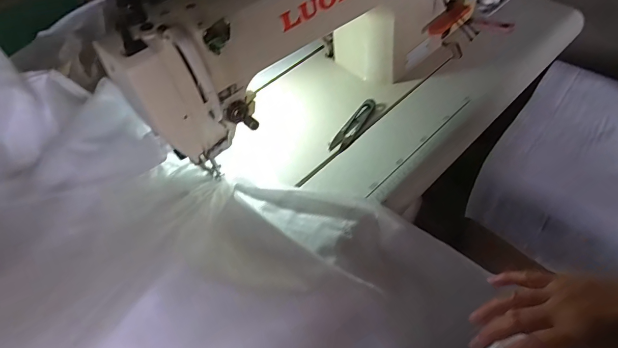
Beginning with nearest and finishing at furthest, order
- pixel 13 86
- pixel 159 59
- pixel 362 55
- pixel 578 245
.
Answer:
pixel 159 59, pixel 13 86, pixel 362 55, pixel 578 245

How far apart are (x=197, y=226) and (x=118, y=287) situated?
9.5 cm

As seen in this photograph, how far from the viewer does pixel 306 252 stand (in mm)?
413

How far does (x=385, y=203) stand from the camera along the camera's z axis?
18.45 inches

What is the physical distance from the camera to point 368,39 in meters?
0.54

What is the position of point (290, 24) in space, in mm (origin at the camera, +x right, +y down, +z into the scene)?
(-18, -150, 387)

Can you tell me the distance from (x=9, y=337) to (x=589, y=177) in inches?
33.91

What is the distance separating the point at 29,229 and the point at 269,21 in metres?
0.28

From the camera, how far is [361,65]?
0.60m

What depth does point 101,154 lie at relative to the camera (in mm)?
421

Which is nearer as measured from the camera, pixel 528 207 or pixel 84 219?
pixel 84 219

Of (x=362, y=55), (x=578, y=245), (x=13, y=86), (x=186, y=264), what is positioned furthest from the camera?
(x=578, y=245)

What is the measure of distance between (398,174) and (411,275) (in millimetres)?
127

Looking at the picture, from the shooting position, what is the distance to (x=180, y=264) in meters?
0.36

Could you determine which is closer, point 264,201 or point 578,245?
point 264,201

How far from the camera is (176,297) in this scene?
339 mm

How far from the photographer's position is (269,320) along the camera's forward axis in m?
0.36

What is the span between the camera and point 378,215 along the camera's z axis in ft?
1.51

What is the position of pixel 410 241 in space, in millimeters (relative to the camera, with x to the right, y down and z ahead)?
(125, 84, 478)

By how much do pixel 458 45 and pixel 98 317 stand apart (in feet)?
1.97

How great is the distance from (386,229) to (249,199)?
171mm

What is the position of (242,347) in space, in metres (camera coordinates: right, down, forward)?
(-0.058, 0.152, 0.347)

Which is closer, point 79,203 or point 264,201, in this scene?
point 79,203
